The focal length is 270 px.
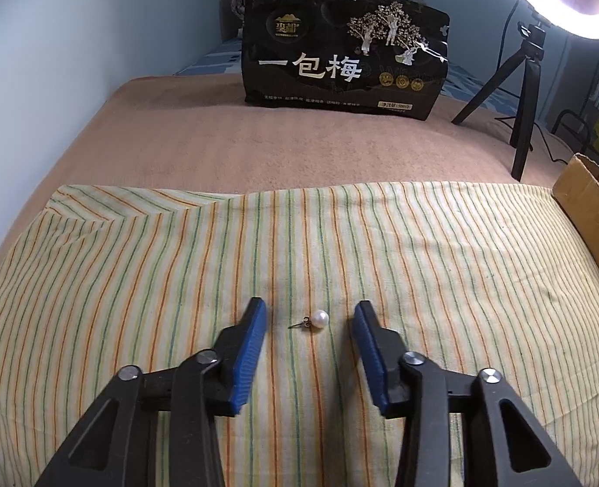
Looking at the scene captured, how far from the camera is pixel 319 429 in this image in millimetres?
88

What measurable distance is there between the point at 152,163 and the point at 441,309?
0.766 ft

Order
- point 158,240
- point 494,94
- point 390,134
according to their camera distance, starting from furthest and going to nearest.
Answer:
point 494,94 → point 390,134 → point 158,240

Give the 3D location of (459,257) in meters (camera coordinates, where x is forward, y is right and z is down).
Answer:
(0.148, 0.101, 0.009)

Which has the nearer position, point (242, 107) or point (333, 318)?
point (333, 318)

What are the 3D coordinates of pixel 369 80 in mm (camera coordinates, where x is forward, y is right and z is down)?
(250, 76, -180)

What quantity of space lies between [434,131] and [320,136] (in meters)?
0.153

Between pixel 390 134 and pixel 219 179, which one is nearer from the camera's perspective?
pixel 219 179

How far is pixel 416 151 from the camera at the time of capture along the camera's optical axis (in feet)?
0.761

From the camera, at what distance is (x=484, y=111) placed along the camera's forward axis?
37.3 centimetres

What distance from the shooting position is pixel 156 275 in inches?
4.98

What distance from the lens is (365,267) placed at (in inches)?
5.51

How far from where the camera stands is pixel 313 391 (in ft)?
0.324

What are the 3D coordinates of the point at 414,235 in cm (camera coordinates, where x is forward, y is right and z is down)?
(15.7, 7.2, -0.5)

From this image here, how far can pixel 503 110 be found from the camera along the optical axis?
0.471m

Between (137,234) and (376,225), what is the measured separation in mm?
147

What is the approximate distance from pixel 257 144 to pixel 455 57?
1697 mm

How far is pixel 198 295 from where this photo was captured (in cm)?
12.2

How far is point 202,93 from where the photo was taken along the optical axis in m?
0.293

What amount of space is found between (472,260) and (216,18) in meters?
0.957

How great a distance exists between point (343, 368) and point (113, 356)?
10.7 cm

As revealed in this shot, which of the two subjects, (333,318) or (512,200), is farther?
(512,200)

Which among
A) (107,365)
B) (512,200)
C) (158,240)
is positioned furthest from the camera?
(512,200)
